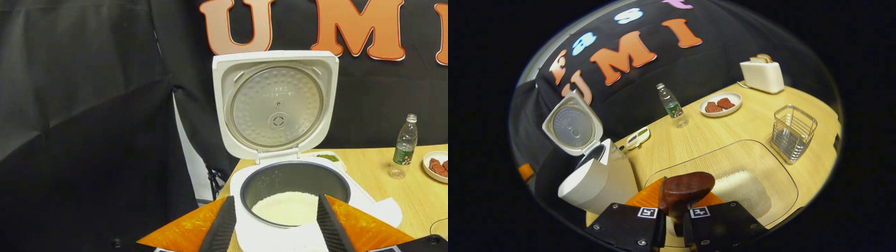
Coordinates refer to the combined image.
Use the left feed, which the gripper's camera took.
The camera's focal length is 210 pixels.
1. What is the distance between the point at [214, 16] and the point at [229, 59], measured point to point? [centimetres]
59.1
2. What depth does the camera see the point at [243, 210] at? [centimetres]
30.4
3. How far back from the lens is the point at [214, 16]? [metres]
0.780
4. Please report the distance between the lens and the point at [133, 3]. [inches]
28.2
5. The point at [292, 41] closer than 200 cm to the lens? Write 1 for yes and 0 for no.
1
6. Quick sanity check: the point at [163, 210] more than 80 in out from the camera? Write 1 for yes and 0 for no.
0
